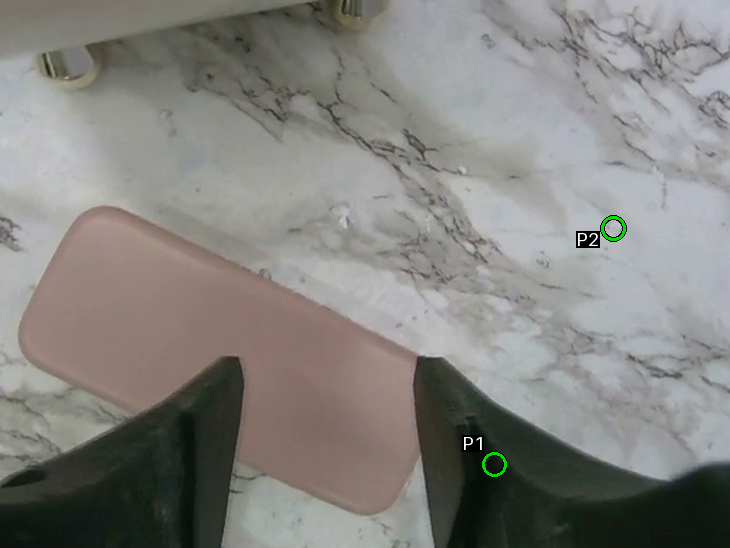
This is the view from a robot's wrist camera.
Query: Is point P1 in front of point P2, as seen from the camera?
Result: Yep.
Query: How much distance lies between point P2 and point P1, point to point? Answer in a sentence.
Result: A straight line from point P2 to point P1 would be 22.4 cm long.
